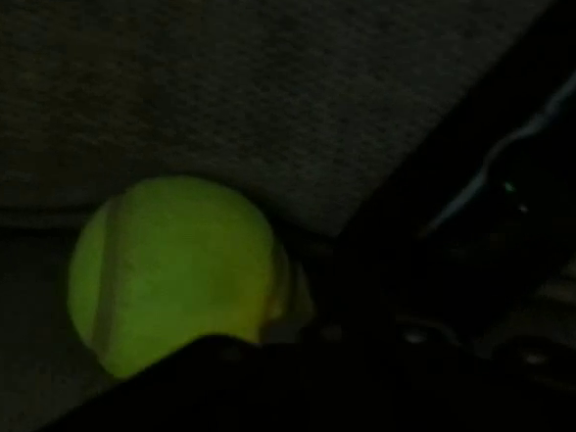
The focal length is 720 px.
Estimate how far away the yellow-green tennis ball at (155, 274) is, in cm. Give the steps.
Physical size ~ 5.9 cm
Opposite edges: (67, 295), (282, 244)
Size in the image = sqrt((282 - 67)**2 + (295 - 244)**2) = 221 px
Distance = focal length * physical size / size in the image = 720 * 5.9 / 221 = 19.2 cm
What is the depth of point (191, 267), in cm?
17.9
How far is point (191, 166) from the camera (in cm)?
20.0
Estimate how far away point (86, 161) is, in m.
0.208
